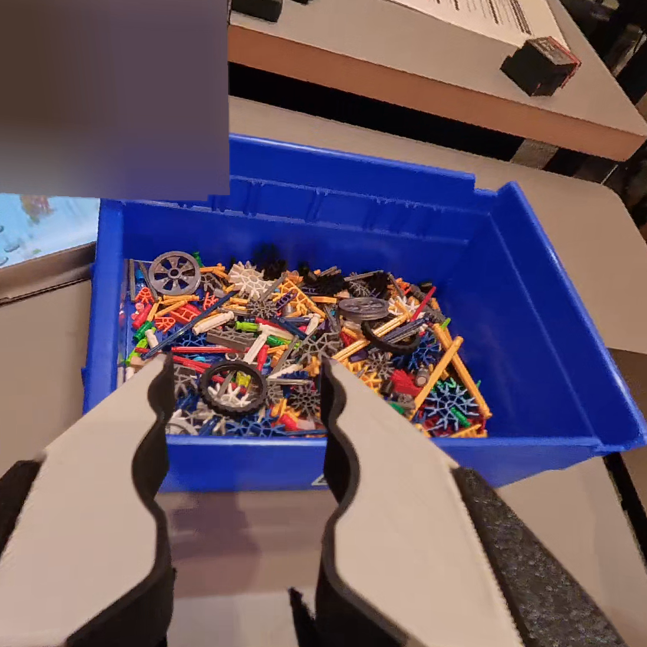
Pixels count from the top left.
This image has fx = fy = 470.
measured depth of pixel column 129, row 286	13.3 in
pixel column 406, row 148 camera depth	23.5 in
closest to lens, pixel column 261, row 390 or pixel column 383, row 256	pixel column 261, row 390
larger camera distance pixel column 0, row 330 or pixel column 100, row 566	pixel column 0, row 330
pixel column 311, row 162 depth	13.5 in
